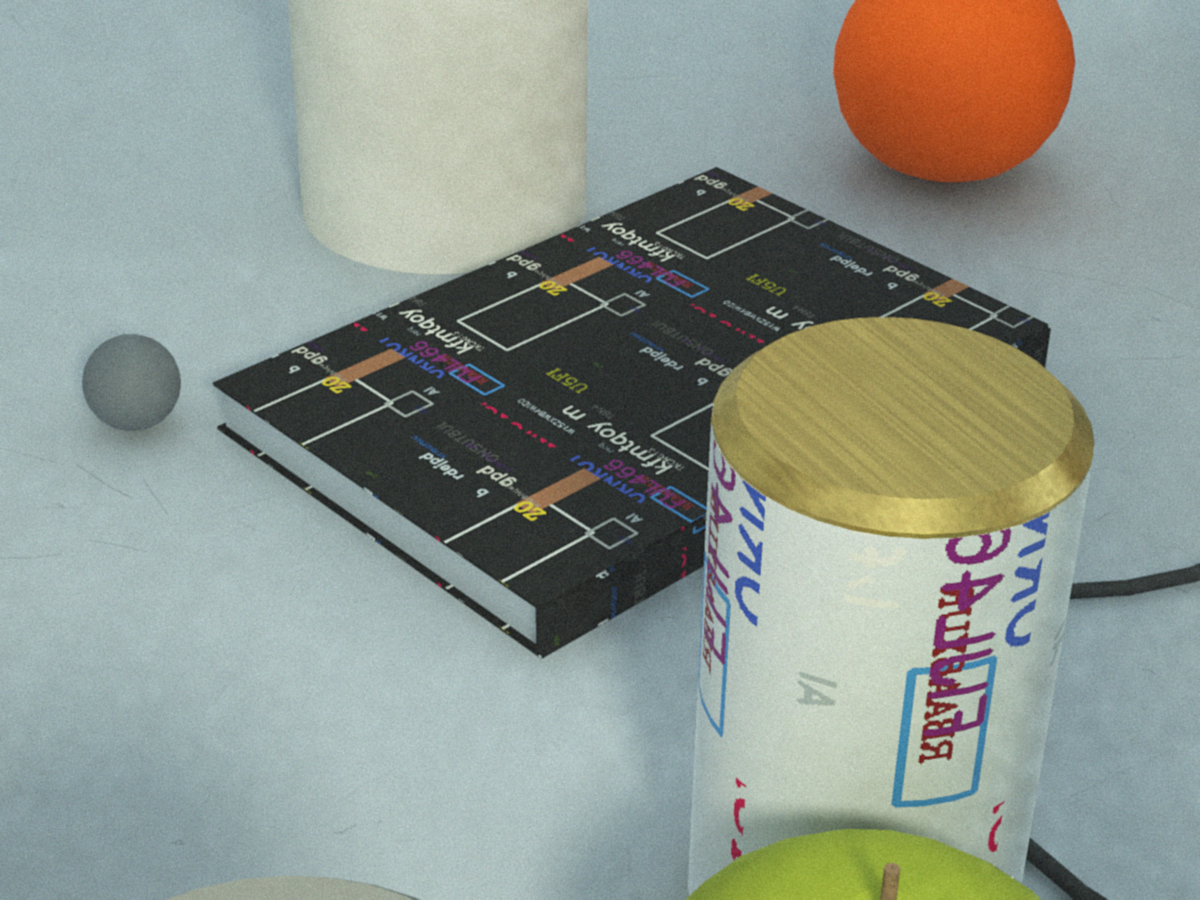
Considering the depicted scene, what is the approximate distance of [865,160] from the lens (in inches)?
28.78

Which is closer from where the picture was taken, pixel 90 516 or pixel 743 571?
pixel 743 571

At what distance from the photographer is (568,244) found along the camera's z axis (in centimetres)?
64.9

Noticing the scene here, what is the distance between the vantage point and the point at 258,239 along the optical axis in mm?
680

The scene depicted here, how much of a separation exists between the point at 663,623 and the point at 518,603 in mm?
36

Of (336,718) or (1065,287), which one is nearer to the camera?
(336,718)

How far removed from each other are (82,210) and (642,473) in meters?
0.239

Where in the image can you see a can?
(883, 589)

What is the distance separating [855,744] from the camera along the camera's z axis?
0.383 m

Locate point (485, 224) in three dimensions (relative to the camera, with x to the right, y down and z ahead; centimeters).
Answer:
(-3.4, -6.7, 65.7)

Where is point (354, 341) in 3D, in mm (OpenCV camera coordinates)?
(-67, -30, 602)

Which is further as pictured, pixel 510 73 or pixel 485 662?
pixel 510 73

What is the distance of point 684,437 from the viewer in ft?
1.854

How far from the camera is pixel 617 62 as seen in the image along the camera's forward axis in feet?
2.603

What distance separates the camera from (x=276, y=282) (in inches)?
25.92

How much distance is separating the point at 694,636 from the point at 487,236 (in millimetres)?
184

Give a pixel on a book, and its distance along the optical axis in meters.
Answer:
[573, 396], 0.581 meters

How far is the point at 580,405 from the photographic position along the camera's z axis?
1.893 ft

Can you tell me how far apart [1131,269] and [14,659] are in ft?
1.160
